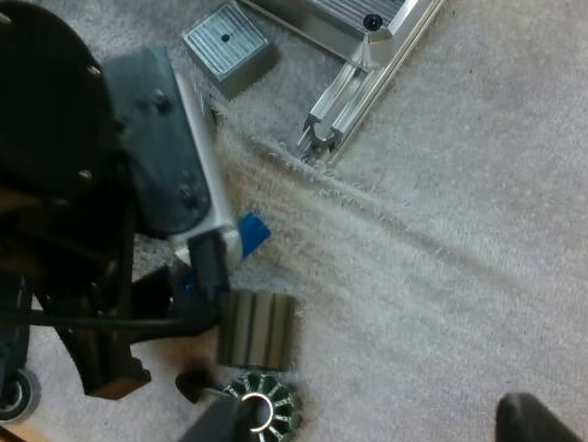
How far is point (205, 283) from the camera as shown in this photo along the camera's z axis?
0.274 metres

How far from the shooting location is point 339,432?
39.8 centimetres

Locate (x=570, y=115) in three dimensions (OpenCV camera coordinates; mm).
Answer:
(166, -64, 436)

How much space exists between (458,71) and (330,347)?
7.37 inches

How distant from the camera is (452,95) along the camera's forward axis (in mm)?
447

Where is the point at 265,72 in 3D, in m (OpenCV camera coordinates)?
(-0.018, -0.092, 0.462)

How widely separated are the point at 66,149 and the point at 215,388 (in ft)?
0.674

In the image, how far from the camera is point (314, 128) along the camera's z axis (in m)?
0.430

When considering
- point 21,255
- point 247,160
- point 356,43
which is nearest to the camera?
point 21,255

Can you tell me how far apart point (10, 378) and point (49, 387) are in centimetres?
2.1

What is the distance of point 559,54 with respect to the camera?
0.448 meters

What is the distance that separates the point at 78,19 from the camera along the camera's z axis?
48.6 cm

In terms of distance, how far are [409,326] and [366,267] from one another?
0.138 feet

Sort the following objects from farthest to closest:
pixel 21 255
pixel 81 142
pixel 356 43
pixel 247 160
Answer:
1. pixel 247 160
2. pixel 356 43
3. pixel 21 255
4. pixel 81 142

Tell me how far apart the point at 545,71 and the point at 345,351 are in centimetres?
21.0

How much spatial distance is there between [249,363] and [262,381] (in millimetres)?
13

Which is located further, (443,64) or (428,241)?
(443,64)

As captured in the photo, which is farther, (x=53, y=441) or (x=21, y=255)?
(x=53, y=441)

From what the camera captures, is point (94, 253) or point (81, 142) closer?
point (81, 142)

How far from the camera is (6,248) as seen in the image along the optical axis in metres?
0.271

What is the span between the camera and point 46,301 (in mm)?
311

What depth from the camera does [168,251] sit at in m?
0.435

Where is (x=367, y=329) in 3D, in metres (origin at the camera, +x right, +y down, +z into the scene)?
(0.042, 0.062, 0.413)
